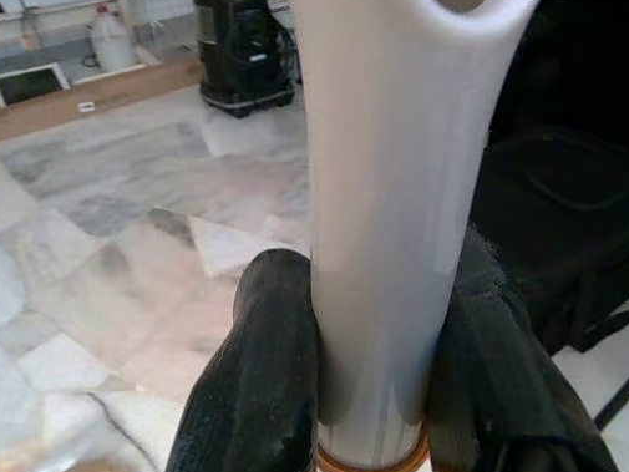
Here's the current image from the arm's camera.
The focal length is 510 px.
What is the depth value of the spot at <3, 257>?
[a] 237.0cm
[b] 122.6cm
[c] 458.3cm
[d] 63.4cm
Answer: [b] 122.6cm
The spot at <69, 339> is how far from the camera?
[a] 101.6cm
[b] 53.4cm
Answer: [a] 101.6cm
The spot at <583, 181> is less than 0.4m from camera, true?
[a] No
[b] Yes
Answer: [a] No
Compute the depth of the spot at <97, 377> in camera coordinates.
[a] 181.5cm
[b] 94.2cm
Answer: [b] 94.2cm
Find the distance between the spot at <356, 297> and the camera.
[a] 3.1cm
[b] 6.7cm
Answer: [b] 6.7cm
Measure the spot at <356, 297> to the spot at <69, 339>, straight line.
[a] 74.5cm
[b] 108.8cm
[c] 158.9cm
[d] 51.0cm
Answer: [b] 108.8cm
